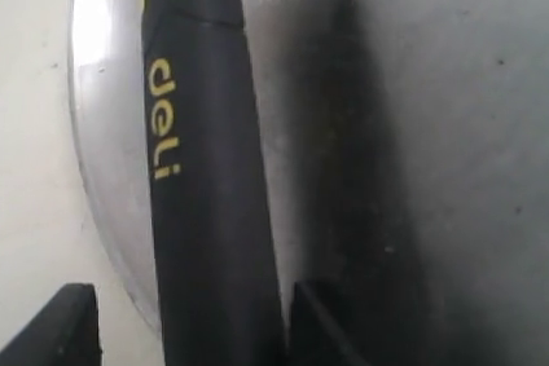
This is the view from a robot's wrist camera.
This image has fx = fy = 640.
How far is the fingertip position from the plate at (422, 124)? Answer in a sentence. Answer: From the fingertips, the distance to the plate at (422, 124) comes to 6.1 centimetres.
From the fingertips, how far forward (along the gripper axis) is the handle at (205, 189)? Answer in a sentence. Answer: Projected onto the approach axis, the distance from the fingertips to the handle at (205, 189) comes to 0.7 centimetres.
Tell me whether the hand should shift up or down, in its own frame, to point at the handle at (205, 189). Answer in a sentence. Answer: For pointing at the handle at (205, 189), the required vertical shift in the tool frame is up.
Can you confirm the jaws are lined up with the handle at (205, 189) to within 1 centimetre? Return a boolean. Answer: False
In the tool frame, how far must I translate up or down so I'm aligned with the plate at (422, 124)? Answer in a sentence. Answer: The up/down offset of the plate at (422, 124) from the tool axis, in the gripper's frame, is 3.4 centimetres up.
